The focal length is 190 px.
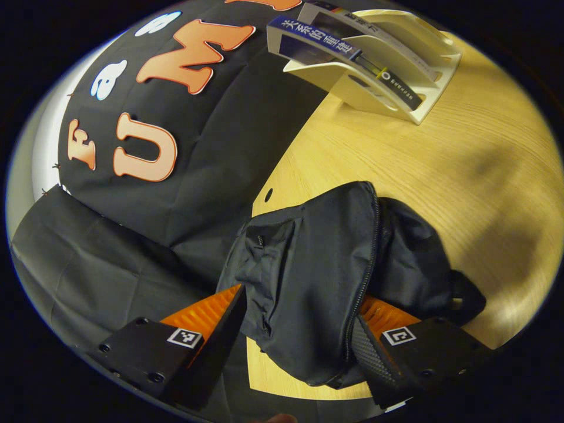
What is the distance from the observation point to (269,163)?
734mm

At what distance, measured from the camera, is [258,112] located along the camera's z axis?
588mm

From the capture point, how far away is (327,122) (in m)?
0.445

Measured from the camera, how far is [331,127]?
1.352ft

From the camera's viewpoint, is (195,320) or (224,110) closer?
(195,320)

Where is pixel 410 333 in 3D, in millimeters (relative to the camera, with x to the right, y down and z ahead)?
(59, 64, 53)

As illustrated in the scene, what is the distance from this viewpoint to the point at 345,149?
0.317m

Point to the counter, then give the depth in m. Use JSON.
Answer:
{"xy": [439, 176], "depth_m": 0.133}

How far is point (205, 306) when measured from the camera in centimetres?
9.8

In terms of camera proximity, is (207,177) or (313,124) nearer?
(313,124)

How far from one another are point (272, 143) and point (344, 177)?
0.474 m

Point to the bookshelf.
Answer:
(410, 82)

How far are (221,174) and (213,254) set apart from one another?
528 mm

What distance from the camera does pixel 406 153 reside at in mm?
184

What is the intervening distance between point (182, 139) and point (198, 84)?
9.88 inches

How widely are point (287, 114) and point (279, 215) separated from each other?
1.563 feet

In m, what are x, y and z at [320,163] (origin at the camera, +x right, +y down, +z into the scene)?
(0.083, -0.118, 0.389)

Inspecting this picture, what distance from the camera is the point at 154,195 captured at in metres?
0.744

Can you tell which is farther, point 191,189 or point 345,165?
point 191,189

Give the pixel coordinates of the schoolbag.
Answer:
(322,282)
